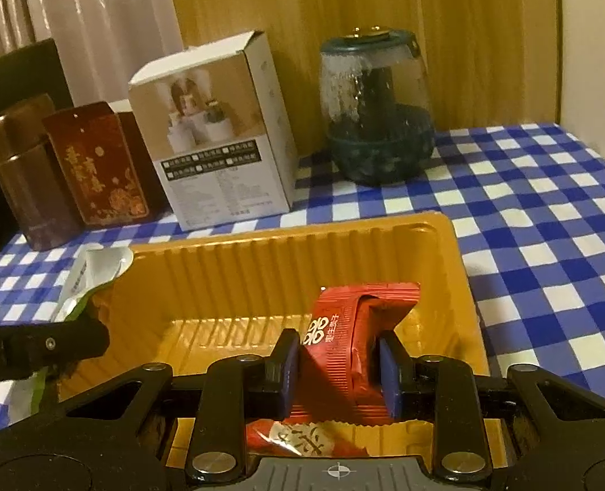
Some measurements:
- How far back from the lens is the spot at pixel (54,355) (metres)? Round it. Tell me briefly.
- The estimated depth of the spot at pixel (54,355) from the camera is 0.15 m.
- The red snack packet at pixel (345,345) is less than 0.09 m from camera, true?
- No.
